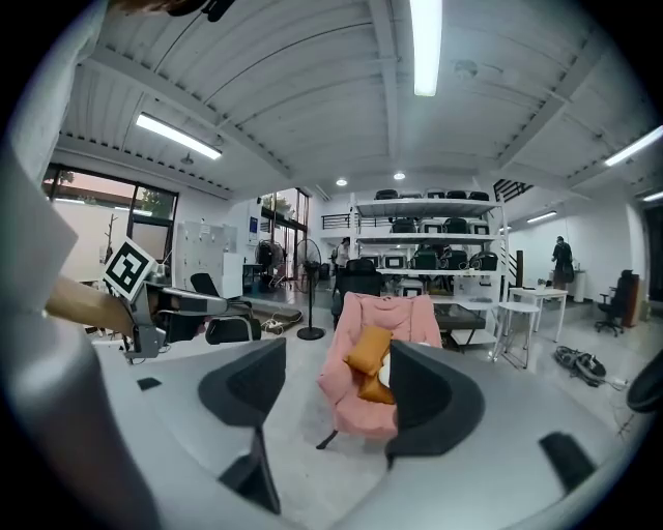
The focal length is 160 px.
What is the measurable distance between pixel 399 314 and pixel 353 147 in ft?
8.243

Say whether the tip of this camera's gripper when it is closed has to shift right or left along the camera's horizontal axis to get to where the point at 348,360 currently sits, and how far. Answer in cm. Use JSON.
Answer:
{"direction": "right", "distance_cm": 8.2}

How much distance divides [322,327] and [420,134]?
11.499 feet

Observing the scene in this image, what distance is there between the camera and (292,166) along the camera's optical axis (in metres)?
2.684

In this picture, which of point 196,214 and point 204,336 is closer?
point 204,336

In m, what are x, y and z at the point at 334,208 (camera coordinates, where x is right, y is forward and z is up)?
(-0.018, 8.951, 3.340)

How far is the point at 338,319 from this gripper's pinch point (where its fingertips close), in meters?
1.345

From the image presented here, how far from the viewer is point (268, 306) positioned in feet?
10.059

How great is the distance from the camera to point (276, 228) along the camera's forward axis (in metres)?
6.050

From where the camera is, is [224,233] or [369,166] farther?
[224,233]

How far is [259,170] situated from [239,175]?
1.812 ft

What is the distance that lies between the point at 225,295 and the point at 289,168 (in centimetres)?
310.9

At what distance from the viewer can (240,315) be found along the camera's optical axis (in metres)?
1.194

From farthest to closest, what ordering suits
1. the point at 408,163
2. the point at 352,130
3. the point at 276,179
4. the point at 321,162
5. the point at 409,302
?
the point at 276,179 > the point at 321,162 > the point at 408,163 > the point at 352,130 > the point at 409,302

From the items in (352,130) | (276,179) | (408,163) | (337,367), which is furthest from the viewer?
(276,179)

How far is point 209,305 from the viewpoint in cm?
20.1

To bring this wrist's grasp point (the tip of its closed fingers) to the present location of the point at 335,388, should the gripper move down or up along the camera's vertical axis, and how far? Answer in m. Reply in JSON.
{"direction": "down", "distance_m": 0.524}

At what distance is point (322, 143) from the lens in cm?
208.7

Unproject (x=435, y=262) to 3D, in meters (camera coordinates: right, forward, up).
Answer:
(1.257, 1.749, 0.031)

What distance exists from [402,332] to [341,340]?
44.2cm

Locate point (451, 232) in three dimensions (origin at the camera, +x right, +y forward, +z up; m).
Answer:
(1.512, 1.732, 0.422)

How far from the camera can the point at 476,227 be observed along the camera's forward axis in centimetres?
160.5

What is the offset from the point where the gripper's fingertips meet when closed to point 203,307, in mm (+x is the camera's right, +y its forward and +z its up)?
(-192, 86, -13)

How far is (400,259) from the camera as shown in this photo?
76.53 inches

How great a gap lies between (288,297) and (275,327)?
139.4 cm

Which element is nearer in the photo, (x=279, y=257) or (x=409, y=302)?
(x=409, y=302)

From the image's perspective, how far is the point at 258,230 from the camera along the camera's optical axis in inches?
185.49
